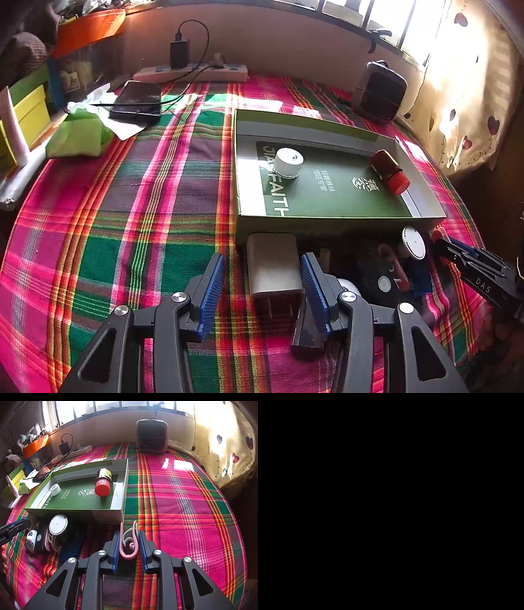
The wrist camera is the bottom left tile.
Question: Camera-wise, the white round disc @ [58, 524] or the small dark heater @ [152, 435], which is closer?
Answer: Closer: the white round disc

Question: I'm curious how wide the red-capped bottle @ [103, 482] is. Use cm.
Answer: Looks like 3.0 cm.

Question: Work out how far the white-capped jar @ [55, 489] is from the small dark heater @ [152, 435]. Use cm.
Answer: roughly 33.9 cm

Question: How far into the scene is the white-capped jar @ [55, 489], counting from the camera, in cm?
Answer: Estimated at 19.3 cm.

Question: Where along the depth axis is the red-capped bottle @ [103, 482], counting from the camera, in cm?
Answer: Around 16.2 cm.

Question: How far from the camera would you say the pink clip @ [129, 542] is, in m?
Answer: Roughly 0.118 m.

